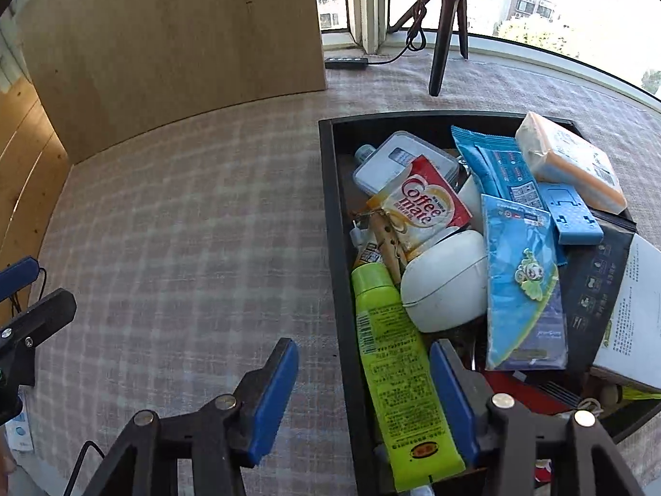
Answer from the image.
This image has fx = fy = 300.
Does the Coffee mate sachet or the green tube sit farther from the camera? The Coffee mate sachet
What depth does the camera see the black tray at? About 20.3 cm
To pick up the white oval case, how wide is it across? About 5.2 cm
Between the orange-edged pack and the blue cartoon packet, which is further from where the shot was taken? The orange-edged pack
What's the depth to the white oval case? About 15.5 cm
